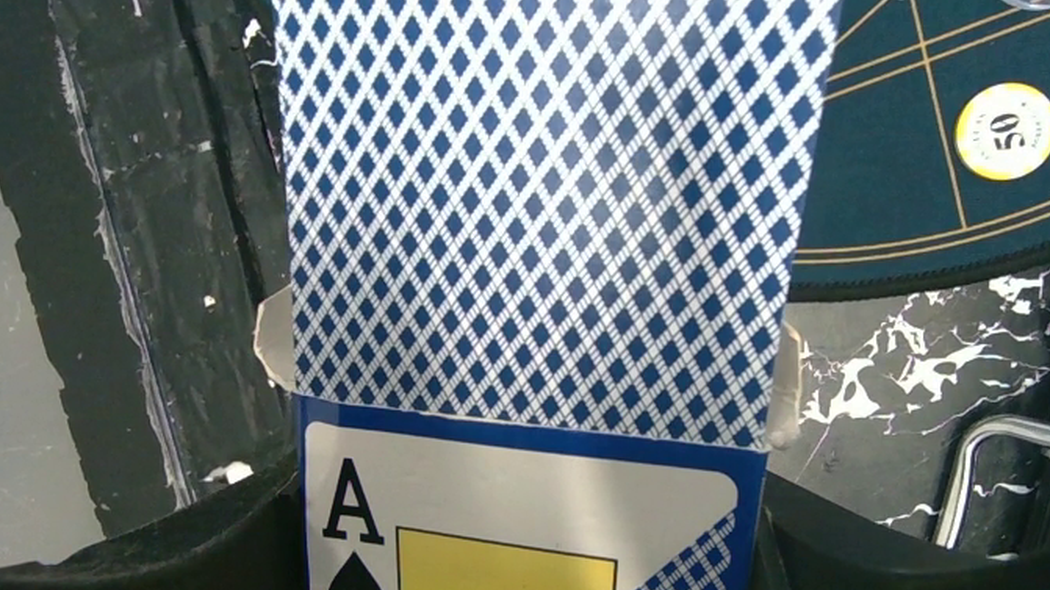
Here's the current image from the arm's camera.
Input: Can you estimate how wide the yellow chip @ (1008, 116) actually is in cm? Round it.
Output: 4 centimeters
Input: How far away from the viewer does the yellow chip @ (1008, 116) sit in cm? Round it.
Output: 29 centimeters
